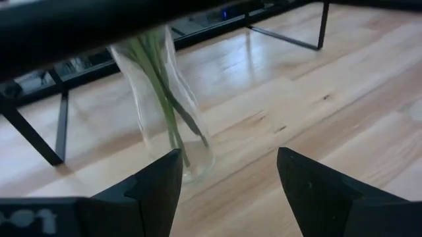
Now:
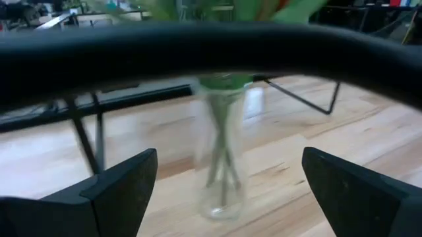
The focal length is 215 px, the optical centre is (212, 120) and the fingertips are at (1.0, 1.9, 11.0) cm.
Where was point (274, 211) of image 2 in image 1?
[247, 166]
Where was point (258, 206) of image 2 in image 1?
[228, 163]
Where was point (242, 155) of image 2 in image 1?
[207, 111]
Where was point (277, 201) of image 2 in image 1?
[252, 154]
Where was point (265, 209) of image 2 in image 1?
[237, 165]
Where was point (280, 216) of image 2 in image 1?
[254, 171]
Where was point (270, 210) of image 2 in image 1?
[243, 166]
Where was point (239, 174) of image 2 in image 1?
[203, 133]
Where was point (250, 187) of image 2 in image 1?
[222, 143]
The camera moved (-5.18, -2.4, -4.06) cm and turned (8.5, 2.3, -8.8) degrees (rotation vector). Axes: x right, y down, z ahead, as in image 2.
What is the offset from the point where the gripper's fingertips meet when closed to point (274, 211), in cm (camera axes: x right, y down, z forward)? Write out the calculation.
Same point in image 1: (247, 166)
Lens distortion: small
Corrected for the turn = (247, 166) rotated by (-8.5, -2.3, 8.8) degrees = (229, 205)
Disparity in x = 229 − 274 = -45 px
Pixels from centre = 229 − 212 = 17 px
Depth = (focal length × move right − pixels from centre × move ahead) ÷ disparity = (215 × (-5.18) − 17 × (-4.06)) ÷ (-45) = (-1113.7 − (-69.02)) ÷ (-45) = -1044.68 ÷ (-45) = 23.2 cm
Right of the camera ≈ 6.8 cm
Down from the camera ≈ 9.9 cm
Offset = (right, down, depth) − fingertips = (6.8, 9.9, 23.2) − (1.0, 1.9, 11.0) = (5.8, 8.0, 12.2) cm
Is that point where the fingertips would close? no
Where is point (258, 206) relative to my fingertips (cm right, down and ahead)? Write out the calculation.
Same point in image 1: (228, 163)
Lens distortion: small
Corrected for the turn = (228, 163) rotated by (-8.5, -2.3, 8.8) degrees = (210, 199)
Disparity in x = 210 − 258 = -48 px
Pixels from centre = 210 − 212 = -2 px
Depth = (focal length × move right − pixels from centre × move ahead) ÷ disparity = (215 × (-5.18) − (-2) × (-4.06)) ÷ (-48) = (-1113.7 − 8.12) ÷ (-48) = -1121.82 ÷ (-48) = 23.4 cm
Right of the camera = (x − centre x) × depth ÷ focal length = (258 − 212) × 23.4 ÷ 215 = 5.0 cm
Down from the camera = (y − centre y) × depth ÷ focal length = (206 − 120) × 23.4 ÷ 215 = 9.4 cm
Offset = (right, down, depth) − fingertips = (5.0, 9.4, 23.4) − (1.0, 1.9, 11.0) = (4.0, 7.5, 12.4) cm
Is that point where the fingertips would close? no
